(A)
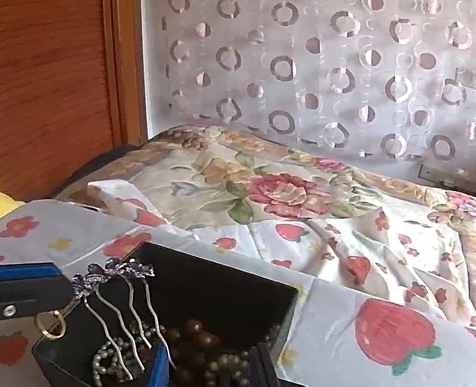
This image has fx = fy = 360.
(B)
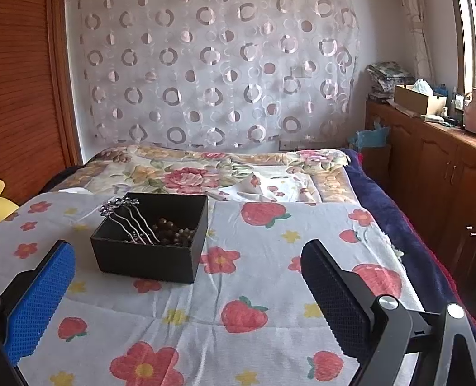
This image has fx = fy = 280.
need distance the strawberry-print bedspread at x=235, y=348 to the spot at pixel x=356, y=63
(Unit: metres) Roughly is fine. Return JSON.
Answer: {"answer_m": 2.25}
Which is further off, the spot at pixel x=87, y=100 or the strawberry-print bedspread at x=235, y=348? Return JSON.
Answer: {"answer": "spot at pixel x=87, y=100"}
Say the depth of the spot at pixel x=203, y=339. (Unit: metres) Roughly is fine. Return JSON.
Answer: {"answer_m": 0.25}
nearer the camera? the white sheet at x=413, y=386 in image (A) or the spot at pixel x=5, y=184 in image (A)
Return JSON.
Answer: {"answer": "white sheet at x=413, y=386 in image (A)"}
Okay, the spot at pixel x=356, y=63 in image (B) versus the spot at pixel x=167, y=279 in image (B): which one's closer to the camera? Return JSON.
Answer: {"answer": "spot at pixel x=167, y=279 in image (B)"}
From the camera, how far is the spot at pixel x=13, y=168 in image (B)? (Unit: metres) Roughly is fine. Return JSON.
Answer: {"answer_m": 0.87}
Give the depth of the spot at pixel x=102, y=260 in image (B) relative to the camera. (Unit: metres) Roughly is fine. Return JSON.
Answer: {"answer_m": 0.31}
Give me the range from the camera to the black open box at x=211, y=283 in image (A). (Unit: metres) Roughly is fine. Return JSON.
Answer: {"answer_m": 0.25}
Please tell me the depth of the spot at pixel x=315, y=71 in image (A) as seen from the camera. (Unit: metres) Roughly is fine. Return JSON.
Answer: {"answer_m": 1.86}
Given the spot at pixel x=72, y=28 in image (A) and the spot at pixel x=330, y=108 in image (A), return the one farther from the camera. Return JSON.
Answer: {"answer": "spot at pixel x=330, y=108 in image (A)"}
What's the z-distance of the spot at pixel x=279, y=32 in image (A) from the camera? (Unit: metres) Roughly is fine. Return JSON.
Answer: {"answer_m": 1.83}
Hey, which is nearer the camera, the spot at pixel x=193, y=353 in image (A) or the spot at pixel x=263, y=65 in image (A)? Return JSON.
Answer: {"answer": "spot at pixel x=193, y=353 in image (A)"}
